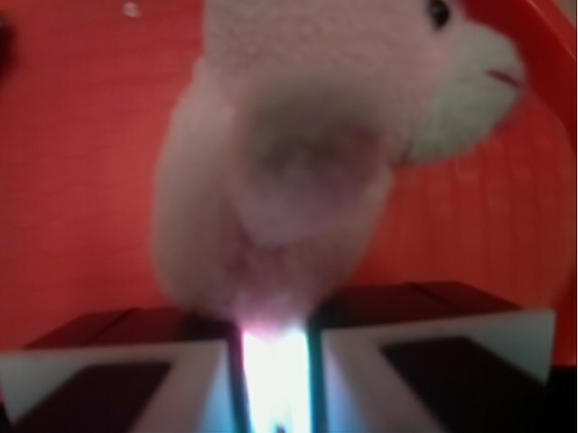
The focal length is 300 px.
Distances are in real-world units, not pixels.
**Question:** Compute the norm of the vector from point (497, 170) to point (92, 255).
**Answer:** ~11.0cm

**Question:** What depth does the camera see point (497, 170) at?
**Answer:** ~7.9cm

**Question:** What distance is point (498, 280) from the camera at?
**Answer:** ~8.0cm

